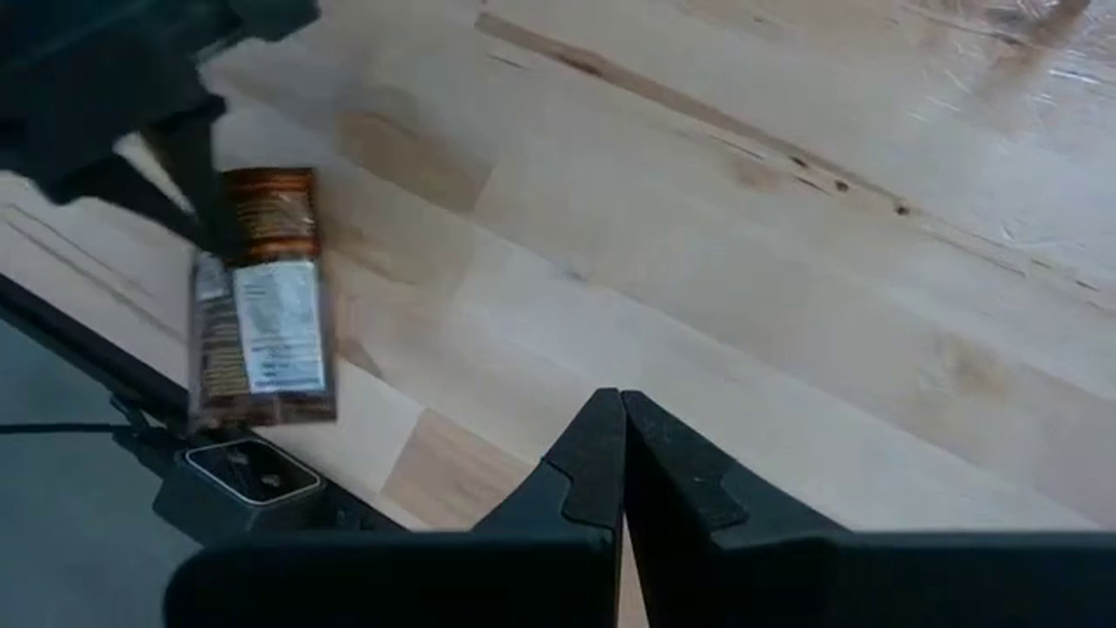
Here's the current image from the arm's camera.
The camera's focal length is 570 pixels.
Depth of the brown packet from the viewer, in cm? 27
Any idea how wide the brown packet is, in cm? 7
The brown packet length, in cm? 12
